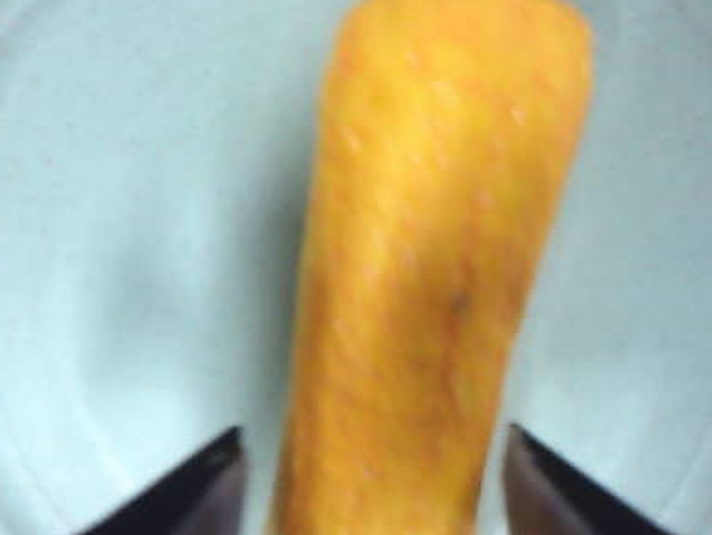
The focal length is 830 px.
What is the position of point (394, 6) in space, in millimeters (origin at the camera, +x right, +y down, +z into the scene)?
(6, -38, 123)

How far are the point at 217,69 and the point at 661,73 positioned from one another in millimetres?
80

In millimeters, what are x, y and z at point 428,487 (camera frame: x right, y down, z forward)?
(11, 33, 125)

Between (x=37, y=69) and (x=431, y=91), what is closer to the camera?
(x=431, y=91)

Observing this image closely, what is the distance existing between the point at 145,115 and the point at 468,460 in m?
0.082

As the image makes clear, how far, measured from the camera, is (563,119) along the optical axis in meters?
0.118

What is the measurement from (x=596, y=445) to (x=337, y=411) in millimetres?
63

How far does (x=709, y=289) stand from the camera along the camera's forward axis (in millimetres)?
157

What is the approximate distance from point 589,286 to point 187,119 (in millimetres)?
80

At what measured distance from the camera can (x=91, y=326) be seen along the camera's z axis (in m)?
0.155

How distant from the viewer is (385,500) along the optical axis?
125 mm

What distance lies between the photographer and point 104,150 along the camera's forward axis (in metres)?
0.151

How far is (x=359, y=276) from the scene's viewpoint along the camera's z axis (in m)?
0.122

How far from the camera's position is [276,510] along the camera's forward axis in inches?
5.38

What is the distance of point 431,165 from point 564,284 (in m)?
0.052

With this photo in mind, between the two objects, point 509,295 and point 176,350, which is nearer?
point 509,295

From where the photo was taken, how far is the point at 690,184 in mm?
154

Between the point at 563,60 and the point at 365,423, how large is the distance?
0.195 ft

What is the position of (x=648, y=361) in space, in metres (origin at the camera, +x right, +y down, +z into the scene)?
(0.056, 0.018, 0.159)

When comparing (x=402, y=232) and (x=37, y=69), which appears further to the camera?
(x=37, y=69)

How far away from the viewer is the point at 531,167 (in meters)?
0.118
